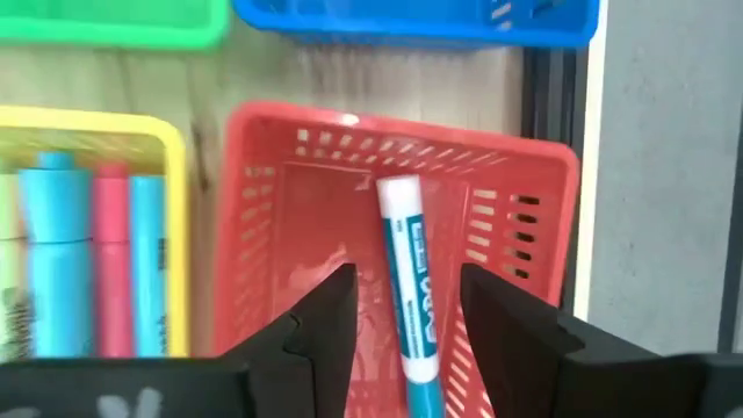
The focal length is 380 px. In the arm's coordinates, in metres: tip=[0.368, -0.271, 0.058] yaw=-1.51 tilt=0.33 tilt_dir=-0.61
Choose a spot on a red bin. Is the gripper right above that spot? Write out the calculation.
Red bin: at (279, 174)
Spot straight below the gripper: (366, 238)
Error right in the image ~ -0.037 m
Error up in the image ~ 0.029 m
Image right, in the arm's axes = (cos(yaw), sin(yaw)) = (cos(-1.51), sin(-1.51)) = (0.061, -0.998)
Image up, in the arm's axes = (-sin(yaw), cos(yaw)) = (0.998, 0.061)
Move = error right * image right + error up * image up = -0.037 * (0.061, -0.998) + 0.029 * (0.998, 0.061) = (0.027, 0.039) m
Goal = tip + move = (0.368, -0.271) + (0.027, 0.039) = (0.395, -0.232) m
Length of the move = sqrt(0.027**2 + 0.039**2) = 0.047 m
Lined up (within 0.02 m)? 0.047 >= 0.02, so no
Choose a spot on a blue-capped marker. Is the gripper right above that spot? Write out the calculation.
Blue-capped marker: at (409, 289)
Spot straight below the gripper: (366, 238)
Error right in the image ~ 0.014 m
Error up in the image ~ -0.018 m
Image right, in the arm's axes = (cos(yaw), sin(yaw)) = (cos(-1.51), sin(-1.51)) = (0.061, -0.998)
Image up, in the arm's axes = (-sin(yaw), cos(yaw)) = (0.998, 0.061)
Move = error right * image right + error up * image up = 0.014 * (0.061, -0.998) + (-0.018) * (0.998, 0.061) = (-0.017, -0.015) m
Goal = tip + move = (0.368, -0.271) + (-0.017, -0.015) = (0.351, -0.286) m
Length of the move = sqrt((-0.017)**2 + (-0.015)**2) = 0.023 m
Lined up (within 0.02 m)? 0.023 >= 0.02, so no
